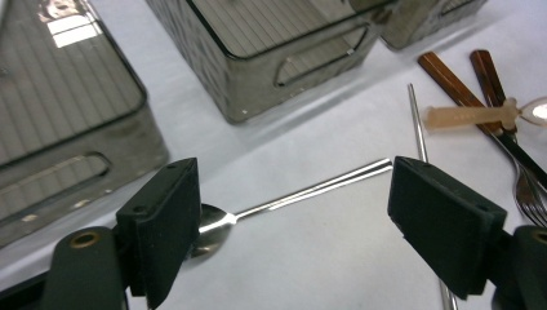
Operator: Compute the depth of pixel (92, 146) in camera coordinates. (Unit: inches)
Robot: 5.3 inches.
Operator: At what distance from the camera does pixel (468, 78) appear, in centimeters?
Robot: Around 28.5 centimeters.
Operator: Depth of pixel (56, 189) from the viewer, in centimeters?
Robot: Around 18.4 centimeters.
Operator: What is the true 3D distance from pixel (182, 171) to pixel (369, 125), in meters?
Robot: Roughly 0.197 meters.
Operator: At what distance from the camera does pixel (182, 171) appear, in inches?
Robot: Approximately 3.3 inches.
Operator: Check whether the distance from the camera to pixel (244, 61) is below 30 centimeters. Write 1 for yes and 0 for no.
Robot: 1
